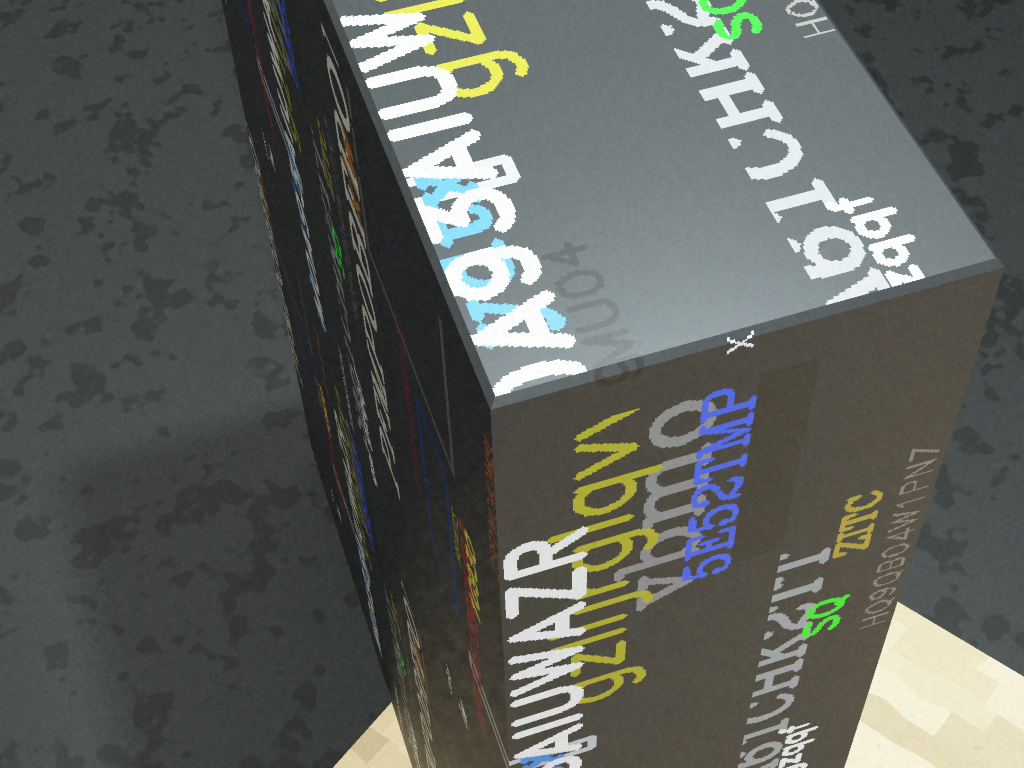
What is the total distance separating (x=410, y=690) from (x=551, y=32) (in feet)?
0.67

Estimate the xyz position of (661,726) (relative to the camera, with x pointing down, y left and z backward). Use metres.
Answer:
(0.047, -0.021, -0.226)

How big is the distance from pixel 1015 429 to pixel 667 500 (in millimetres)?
339

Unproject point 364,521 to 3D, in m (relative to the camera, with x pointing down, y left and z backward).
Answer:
(0.030, 0.032, -0.359)

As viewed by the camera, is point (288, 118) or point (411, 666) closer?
point (288, 118)

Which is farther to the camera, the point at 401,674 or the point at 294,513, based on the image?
the point at 294,513

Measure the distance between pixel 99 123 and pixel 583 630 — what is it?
43.2 centimetres

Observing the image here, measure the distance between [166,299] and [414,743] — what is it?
0.650 feet

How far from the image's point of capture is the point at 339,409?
0.34 m

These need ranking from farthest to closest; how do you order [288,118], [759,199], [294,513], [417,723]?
[294,513], [417,723], [288,118], [759,199]

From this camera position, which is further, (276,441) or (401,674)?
(276,441)

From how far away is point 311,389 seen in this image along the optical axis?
0.42 meters

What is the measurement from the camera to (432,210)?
173mm

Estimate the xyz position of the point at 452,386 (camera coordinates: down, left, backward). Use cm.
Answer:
(0.0, 0.6, -17.8)

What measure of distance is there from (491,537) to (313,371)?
0.22m

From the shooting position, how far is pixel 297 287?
0.37m

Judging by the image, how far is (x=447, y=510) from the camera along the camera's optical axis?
0.21 meters

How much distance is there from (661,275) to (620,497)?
1.02 inches

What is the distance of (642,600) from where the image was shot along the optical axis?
197 mm

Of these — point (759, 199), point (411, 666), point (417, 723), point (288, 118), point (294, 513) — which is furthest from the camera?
point (294, 513)

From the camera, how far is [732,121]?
0.18 m

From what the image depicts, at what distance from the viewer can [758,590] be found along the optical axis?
0.672 ft

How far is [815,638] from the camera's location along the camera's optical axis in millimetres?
221
